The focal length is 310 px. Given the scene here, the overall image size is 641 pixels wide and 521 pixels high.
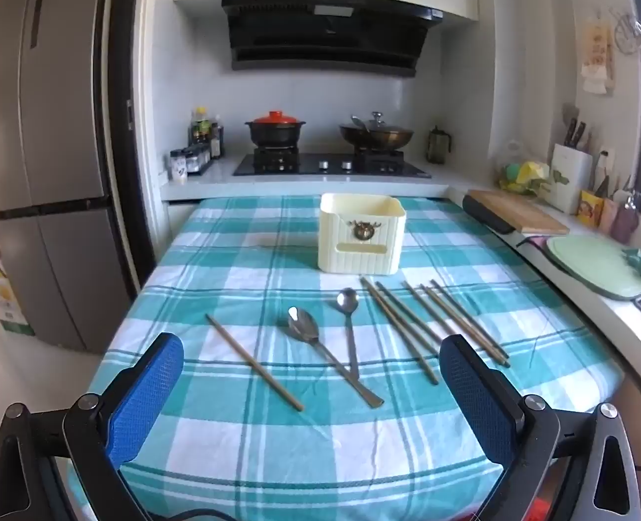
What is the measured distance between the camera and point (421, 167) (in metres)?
1.29

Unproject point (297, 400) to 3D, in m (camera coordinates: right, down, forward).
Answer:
(-0.026, 0.169, 0.342)

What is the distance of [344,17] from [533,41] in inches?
32.84

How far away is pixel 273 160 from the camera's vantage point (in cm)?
116.4

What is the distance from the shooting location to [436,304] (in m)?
0.52

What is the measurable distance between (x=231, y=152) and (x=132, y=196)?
0.69 m

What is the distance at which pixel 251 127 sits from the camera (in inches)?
44.38

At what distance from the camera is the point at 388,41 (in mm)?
1103

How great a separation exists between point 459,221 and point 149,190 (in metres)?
0.99

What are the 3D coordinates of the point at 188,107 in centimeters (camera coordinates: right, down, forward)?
(-59.2, -68.5, 116.7)

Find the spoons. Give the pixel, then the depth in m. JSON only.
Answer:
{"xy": [322, 343], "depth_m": 0.436}

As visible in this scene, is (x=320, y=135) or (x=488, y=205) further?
(x=320, y=135)

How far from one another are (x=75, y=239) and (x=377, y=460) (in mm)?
1214

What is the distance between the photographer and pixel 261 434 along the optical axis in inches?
11.60

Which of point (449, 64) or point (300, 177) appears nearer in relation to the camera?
point (300, 177)

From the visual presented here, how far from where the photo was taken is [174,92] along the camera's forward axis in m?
0.97

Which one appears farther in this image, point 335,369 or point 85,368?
point 85,368

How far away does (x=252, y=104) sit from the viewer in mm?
1335
